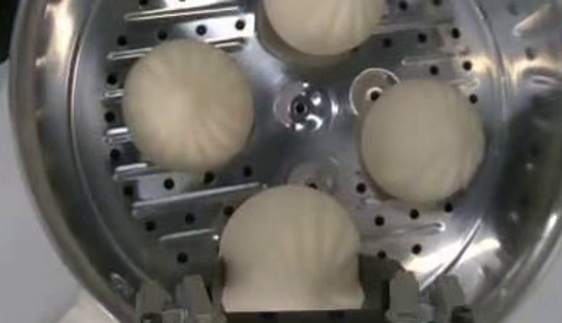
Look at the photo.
Operator: Estimate how far from the lens point (x=125, y=193) is. A rough figure will do.
Robot: Around 292 mm.
Operator: Point to the steamer, then give the depth in millimetres. Write "N/A" for anything that's not in the picture.
Robot: (x=77, y=38), 283 mm
Operator: What's the range from the camera to point (x=207, y=151)? A rough figure will do.
Robot: Around 262 mm.
